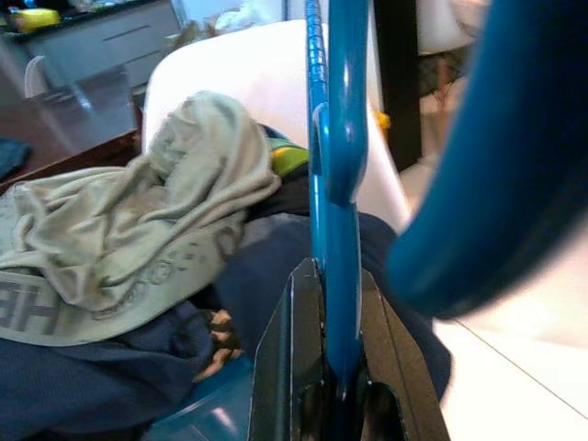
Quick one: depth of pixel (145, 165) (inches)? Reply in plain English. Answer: Seen from the camera, pixel (145, 165) lies at a depth of 13.0 in.
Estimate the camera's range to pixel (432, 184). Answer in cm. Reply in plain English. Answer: Pixel (432, 184) lies at roughly 7.7 cm from the camera.
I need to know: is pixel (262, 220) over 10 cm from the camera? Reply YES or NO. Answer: YES
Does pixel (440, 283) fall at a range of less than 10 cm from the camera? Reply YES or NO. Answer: YES
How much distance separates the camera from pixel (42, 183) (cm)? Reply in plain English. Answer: The estimated depth of pixel (42, 183) from the camera is 32.6 cm.
